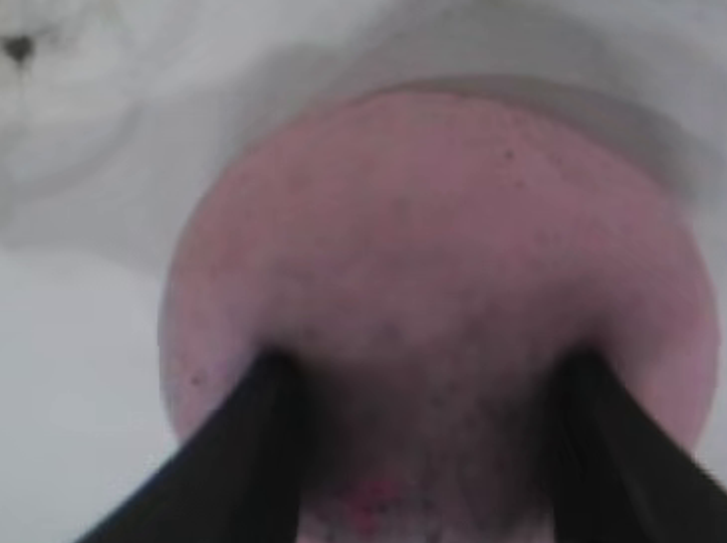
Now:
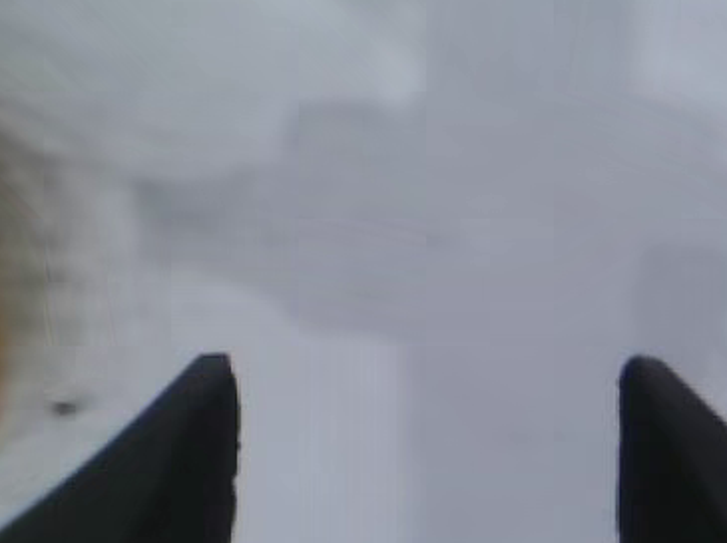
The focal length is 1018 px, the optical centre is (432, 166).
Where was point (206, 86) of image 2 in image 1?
out of view
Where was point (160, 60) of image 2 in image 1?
out of view
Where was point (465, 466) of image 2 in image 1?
[693, 134]
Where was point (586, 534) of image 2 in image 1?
out of view
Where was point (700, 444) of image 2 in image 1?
on the gripper
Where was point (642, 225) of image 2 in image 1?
out of view
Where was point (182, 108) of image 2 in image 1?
out of view
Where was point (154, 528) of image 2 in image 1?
on the gripper
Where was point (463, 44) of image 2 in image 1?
out of view
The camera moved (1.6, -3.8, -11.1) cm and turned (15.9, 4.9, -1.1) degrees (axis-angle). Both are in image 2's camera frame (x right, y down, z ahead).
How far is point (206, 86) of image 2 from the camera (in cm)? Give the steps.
Same point in image 1: out of view, so can't triangulate
Estimated depth: about 24.2 cm
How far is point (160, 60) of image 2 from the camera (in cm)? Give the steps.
Same point in image 1: out of view, so can't triangulate
Estimated depth: about 24.2 cm
